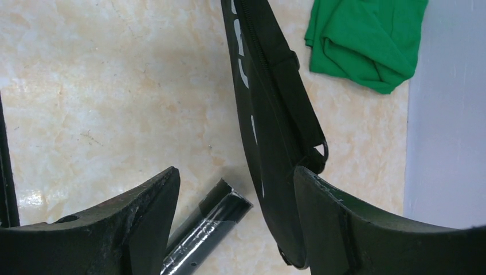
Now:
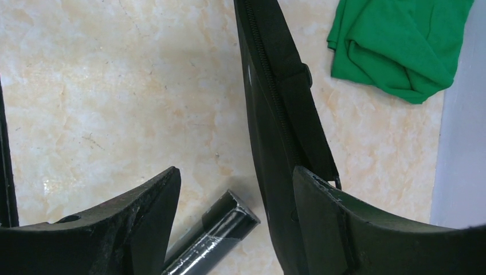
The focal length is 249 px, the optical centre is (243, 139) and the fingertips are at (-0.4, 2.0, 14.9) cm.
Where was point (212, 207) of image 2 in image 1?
[208, 195]
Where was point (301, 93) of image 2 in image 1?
[292, 75]
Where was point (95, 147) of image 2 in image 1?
[94, 143]
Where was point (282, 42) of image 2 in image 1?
[273, 33]
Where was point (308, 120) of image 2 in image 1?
[300, 100]
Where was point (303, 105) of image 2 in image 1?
[294, 86]
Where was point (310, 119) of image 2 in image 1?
[302, 99]
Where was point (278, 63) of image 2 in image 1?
[270, 50]
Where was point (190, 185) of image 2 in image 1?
[185, 176]
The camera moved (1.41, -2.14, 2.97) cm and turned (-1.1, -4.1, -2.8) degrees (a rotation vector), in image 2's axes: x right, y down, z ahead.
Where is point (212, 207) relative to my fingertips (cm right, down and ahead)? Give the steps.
Match in image 1: (208, 195)
Lens distortion: small
Without the rotation = (208, 195) rotated by (1.1, 4.1, 2.8) degrees = (224, 188)
Disparity in y = 188 - 207 = -19 px
Pixels from centre = 188 - 139 = 49 px
Depth = (focal length × move down - pixels from centre × move ahead) / disparity = (249 × (-2.14) - 49 × 2.97) / (-19) = (-532.86 - 145.53) / (-19) = -678.39 / (-19) = 35.7 cm
Right of the camera ≈ -4.4 cm
Down from the camera ≈ 9.9 cm
Offset = (right, down, depth) - fingertips = (-4.4, 9.9, 35.7) - (-0.4, 2.0, 14.9) = (-4.0, 7.9, 20.8) cm
Between the fingers? no
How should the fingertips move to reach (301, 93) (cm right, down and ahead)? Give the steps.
Match in image 1: (292, 75)
Lens distortion: small
Without the rotation = (292, 75) rotated by (1.1, 4.1, 2.8) degrees = (314, 72)
Disparity in y = 72 - 93 = -21 px
Pixels from centre = 72 - 139 = -67 px
Depth = (focal length × move down - pixels from centre × move ahead) / disparity = (249 × (-2.14) - (-67) × 2.97) / (-21) = (-532.86 - (-198.99)) / (-21) = -333.87 / (-21) = 15.9 cm
Right of the camera = (x - centre x) × depth / focal length = (301 - 243) × 15.9 / 249 = 3.7 cm
Down from the camera = (y - centre y) × depth / focal length = (93 - 139) × 15.9 / 249 = -2.9 cm
Offset = (right, down, depth) - fingertips = (3.7, -2.9, 15.9) - (-0.4, 2.0, 14.9) = (4.1, -4.9, 1.0) cm
Between the fingers? no
